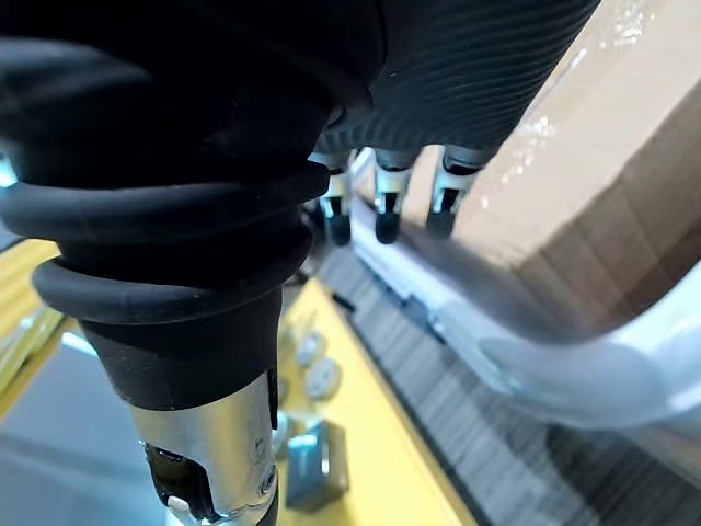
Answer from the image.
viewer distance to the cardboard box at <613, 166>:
14.5 cm.
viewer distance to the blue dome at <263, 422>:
Not in view.
